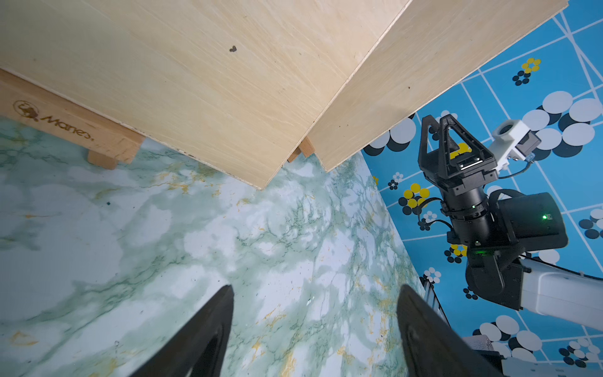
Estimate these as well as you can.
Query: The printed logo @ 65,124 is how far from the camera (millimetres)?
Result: Close to 148 mm.
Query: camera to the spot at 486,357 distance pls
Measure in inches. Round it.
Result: The depth is 17 in.
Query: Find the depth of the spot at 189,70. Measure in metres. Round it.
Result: Estimated at 0.17 m.
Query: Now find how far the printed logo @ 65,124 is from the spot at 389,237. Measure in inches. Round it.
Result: Just about 25 in.
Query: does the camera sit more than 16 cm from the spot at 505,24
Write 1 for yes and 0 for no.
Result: 1
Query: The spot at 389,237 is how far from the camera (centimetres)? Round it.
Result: Somewhere near 61 cm.
